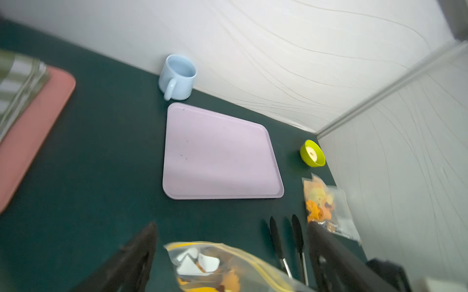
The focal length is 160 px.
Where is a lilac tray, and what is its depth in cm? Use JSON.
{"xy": [220, 161], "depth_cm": 47.8}
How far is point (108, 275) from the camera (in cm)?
6.1
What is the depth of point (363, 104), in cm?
73.5
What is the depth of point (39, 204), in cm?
26.5
